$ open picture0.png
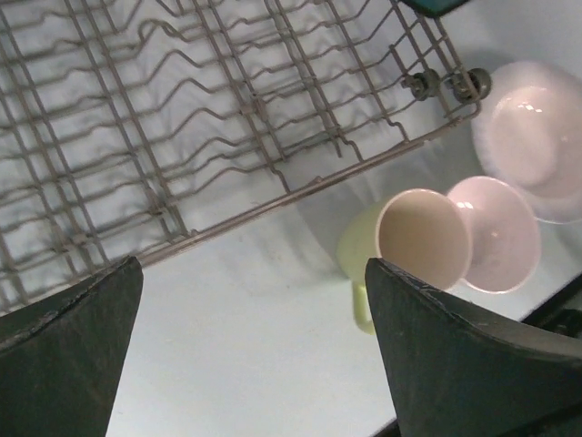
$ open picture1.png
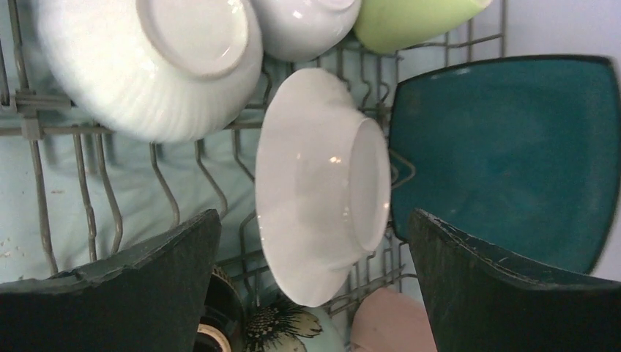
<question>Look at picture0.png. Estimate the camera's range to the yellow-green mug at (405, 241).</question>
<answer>roughly 36.2 cm</answer>
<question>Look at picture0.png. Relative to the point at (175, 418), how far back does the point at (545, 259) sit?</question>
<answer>roughly 13.4 cm</answer>
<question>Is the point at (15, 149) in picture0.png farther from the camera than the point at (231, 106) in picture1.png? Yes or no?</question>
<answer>yes</answer>
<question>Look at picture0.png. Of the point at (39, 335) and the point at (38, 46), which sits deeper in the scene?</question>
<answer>the point at (38, 46)</answer>
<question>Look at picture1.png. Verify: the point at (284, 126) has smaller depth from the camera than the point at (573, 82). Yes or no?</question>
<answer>yes</answer>
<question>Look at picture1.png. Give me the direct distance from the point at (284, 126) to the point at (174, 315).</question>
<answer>roughly 11.9 cm</answer>
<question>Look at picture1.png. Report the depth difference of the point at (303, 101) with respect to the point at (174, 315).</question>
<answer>roughly 10.4 cm</answer>
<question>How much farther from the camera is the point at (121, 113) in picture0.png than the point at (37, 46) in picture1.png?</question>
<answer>18.5 cm</answer>
